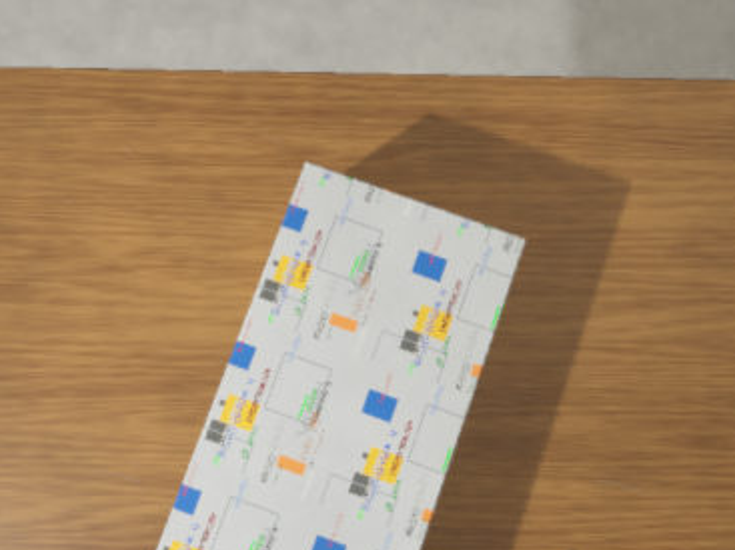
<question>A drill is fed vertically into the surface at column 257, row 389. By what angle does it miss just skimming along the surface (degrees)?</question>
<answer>Roughly 90 deg</answer>
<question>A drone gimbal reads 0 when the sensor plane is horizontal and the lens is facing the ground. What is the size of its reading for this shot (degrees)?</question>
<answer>Roughly 12 deg</answer>
